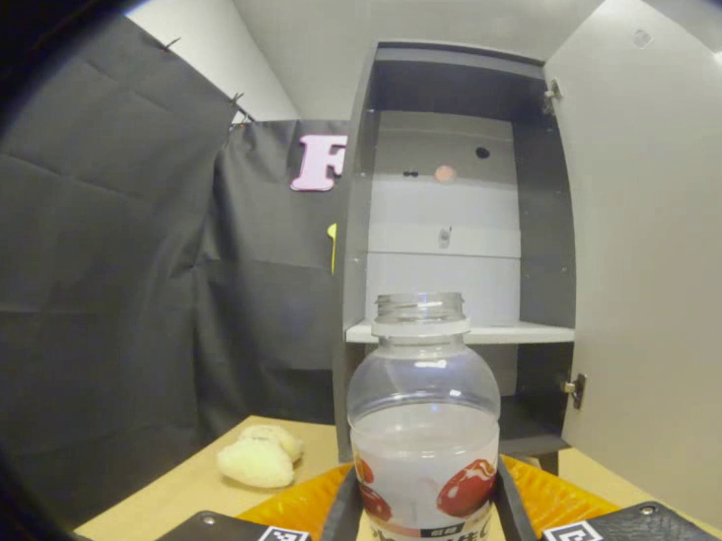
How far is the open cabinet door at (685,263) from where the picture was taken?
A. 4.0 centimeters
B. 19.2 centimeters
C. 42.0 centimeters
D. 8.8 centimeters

B

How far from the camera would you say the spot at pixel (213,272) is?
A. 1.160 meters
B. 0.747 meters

A

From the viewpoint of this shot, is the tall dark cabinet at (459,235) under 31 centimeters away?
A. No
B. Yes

A

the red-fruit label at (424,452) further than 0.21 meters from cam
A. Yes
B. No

B

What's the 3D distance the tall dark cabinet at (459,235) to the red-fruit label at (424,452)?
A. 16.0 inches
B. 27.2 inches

B

